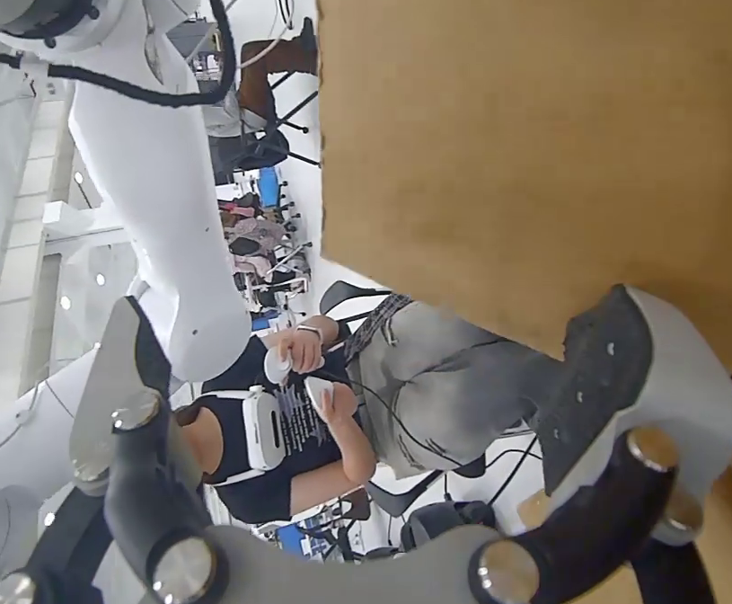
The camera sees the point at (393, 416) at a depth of 91 cm.
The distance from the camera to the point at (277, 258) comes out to 409 cm.
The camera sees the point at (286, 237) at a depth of 405 cm.
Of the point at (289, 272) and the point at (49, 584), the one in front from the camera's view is the point at (49, 584).
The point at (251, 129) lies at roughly 302 cm from the camera.
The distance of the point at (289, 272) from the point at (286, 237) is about 33 cm.
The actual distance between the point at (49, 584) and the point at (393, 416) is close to 88 cm.
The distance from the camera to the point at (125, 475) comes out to 7 cm.
